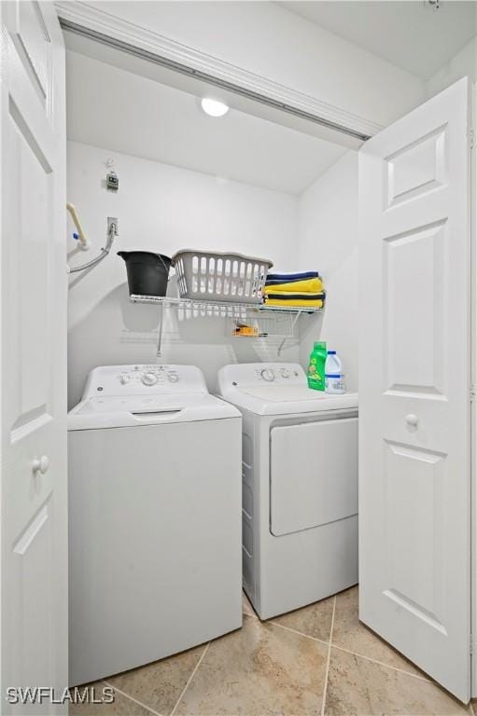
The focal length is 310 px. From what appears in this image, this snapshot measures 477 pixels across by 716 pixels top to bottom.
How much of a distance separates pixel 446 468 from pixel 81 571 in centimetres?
135

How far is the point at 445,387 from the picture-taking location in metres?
1.08

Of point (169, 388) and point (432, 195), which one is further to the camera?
point (169, 388)

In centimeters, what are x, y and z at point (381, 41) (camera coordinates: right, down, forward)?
(61, -135, 132)

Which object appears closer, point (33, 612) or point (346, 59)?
point (33, 612)

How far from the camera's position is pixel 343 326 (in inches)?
79.7

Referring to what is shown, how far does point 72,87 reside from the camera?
149 cm

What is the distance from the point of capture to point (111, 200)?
6.35ft

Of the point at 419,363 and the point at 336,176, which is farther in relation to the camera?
the point at 336,176

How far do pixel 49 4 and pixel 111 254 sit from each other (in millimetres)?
1209

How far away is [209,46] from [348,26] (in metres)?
0.65

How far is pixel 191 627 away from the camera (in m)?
1.27

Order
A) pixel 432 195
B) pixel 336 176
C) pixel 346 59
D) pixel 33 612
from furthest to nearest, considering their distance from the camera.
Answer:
pixel 336 176
pixel 346 59
pixel 432 195
pixel 33 612

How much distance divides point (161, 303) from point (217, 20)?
1.27 m

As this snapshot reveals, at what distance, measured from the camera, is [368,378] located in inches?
53.3

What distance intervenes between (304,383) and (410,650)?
1375 mm

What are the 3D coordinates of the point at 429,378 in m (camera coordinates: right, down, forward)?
(0.69, 0.07, 1.12)

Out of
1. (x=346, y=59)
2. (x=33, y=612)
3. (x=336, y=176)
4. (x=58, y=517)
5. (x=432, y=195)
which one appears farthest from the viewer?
(x=336, y=176)

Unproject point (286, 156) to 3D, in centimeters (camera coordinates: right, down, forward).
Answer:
(31, -131, 202)

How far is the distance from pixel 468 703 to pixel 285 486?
89 centimetres

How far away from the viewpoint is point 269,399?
153 centimetres

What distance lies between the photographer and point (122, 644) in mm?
1169

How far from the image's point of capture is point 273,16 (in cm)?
117
